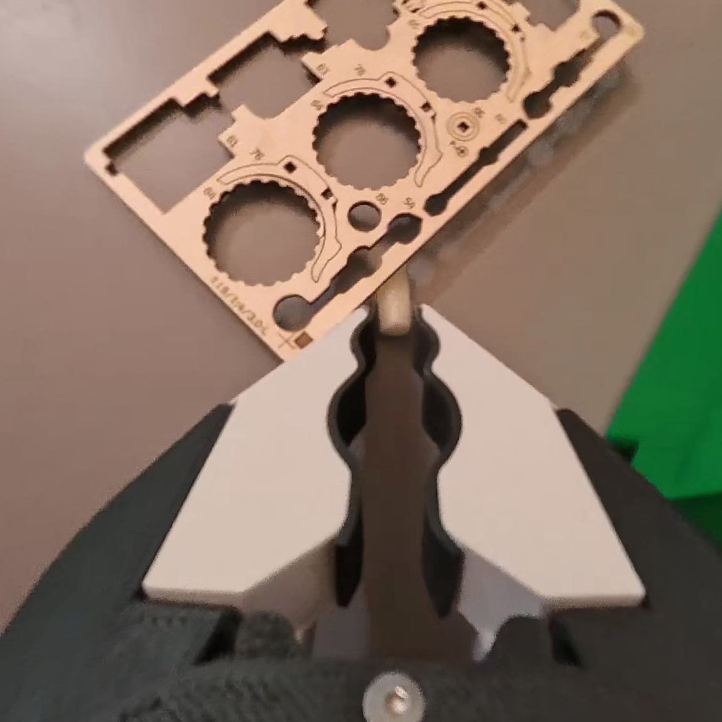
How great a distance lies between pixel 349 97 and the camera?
0.541 ft

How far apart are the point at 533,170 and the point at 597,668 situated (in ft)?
0.516

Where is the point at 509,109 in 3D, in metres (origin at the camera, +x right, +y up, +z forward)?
(0.051, 0.086, 0.168)

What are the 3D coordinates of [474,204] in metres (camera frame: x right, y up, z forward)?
(0.039, 0.053, 0.169)

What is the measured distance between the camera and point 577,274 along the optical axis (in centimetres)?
16.9

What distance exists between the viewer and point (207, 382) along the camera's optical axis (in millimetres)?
156

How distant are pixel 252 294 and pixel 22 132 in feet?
0.276

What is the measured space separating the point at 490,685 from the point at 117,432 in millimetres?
132

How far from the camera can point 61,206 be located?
0.158m

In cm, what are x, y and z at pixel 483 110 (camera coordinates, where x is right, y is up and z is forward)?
(4.2, 8.5, 16.8)

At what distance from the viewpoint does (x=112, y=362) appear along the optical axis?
0.155 m

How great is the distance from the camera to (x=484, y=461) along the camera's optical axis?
0.082 metres

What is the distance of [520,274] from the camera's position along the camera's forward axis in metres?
0.168

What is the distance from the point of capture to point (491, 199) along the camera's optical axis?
0.170m

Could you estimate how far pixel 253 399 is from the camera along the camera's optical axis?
98mm
